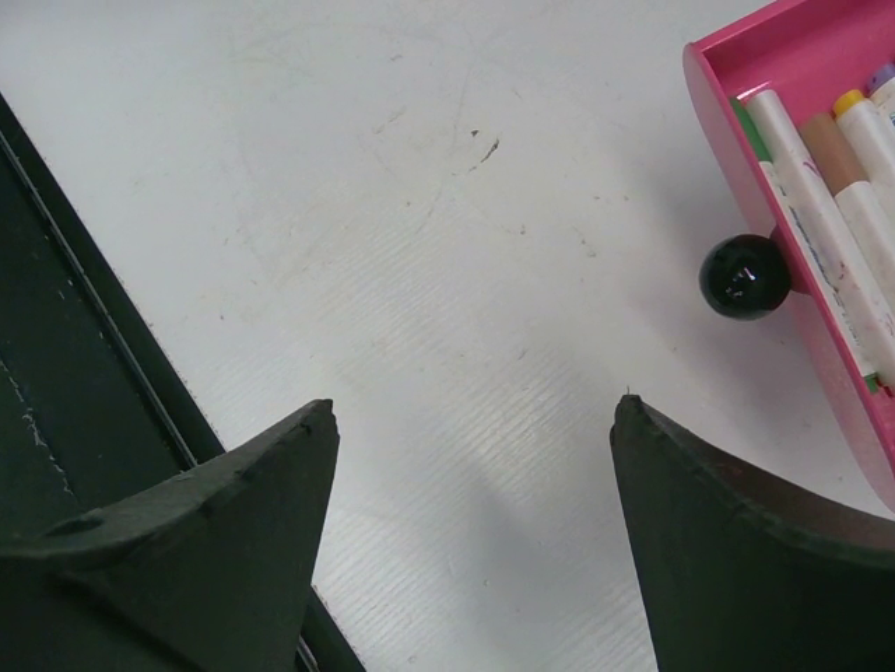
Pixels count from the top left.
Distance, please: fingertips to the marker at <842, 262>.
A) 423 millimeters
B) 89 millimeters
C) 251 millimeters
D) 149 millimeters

D

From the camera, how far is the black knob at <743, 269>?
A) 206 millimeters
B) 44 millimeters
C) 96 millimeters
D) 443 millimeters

A

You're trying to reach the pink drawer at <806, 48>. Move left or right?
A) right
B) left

A

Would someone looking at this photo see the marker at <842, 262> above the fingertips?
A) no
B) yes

B

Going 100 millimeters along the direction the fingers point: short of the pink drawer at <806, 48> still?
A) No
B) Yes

B

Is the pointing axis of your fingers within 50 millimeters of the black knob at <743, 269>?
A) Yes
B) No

B

